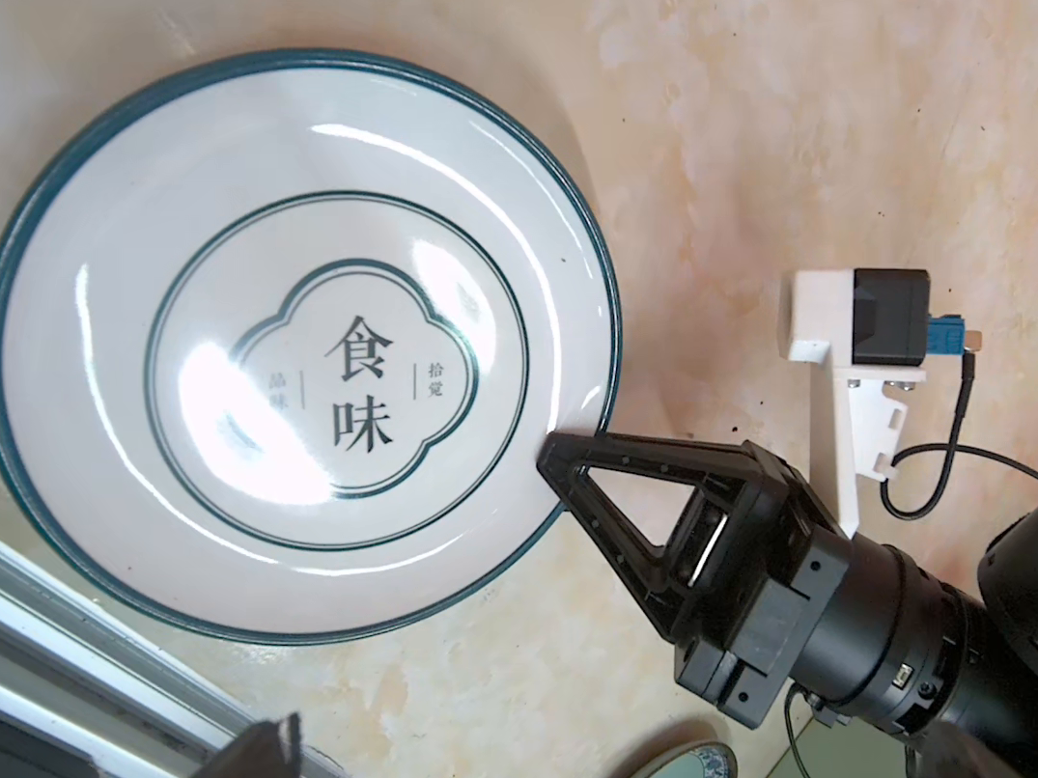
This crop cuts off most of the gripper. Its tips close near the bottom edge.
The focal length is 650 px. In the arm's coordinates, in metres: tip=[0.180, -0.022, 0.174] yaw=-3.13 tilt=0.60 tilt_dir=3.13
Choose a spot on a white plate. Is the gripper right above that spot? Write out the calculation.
White plate: at (298, 315)
Where the gripper would land: (332, 354)
Gap right in the picture ~ -0.007 m
Gap up in the picture ~ 0.014 m
Picture right, in the arm's axes = (cos(yaw), sin(yaw)) = (cos(-3.13), sin(-3.13)) = (-1.000, -0.012)
Picture up, in the arm's axes = (-sin(yaw), cos(yaw)) = (0.012, -1.000)
Move = gap right * picture right + gap up * picture up = -0.007 * (-1.000, -0.012) + 0.014 * (0.012, -1.000) = (0.007, -0.014) m
Goal = tip + move = (0.180, -0.022) + (0.007, -0.014) = (0.187, -0.036) m
Length of the move = sqrt(0.007**2 + (-0.014)**2) = 0.016 m
Lined up (within 0.02 m)? 0.016 < 0.02, so yes
